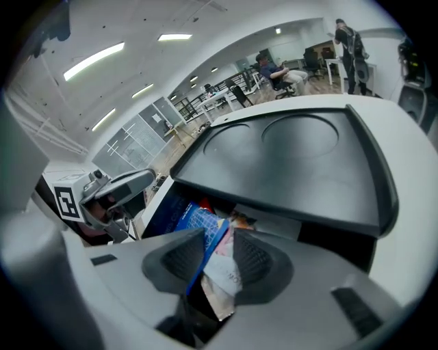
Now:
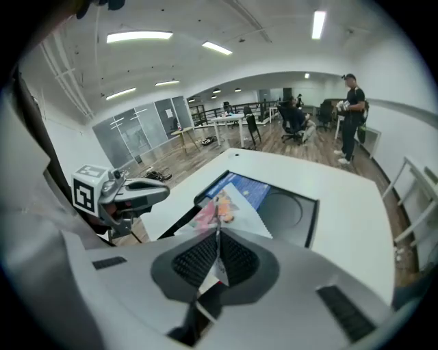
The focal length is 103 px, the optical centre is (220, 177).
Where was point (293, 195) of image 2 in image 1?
[307, 111]
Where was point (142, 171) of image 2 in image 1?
hidden
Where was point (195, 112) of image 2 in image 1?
[181, 107]
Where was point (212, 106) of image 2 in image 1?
[195, 94]
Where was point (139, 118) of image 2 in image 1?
[131, 135]
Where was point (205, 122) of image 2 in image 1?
[195, 112]
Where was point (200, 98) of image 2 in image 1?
[181, 92]
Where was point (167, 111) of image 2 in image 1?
[154, 116]
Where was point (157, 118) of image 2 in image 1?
[147, 128]
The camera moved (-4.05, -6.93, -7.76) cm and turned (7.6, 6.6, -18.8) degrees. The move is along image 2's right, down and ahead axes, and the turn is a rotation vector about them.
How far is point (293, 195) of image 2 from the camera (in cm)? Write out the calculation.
Same point in image 1: (307, 111)
Lens distortion: too large to triangulate
Depth by eye: about 19.3 cm
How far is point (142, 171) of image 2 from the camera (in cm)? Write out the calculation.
Same point in image 1: hidden, so can't triangulate
Depth by eye: about 264.7 cm
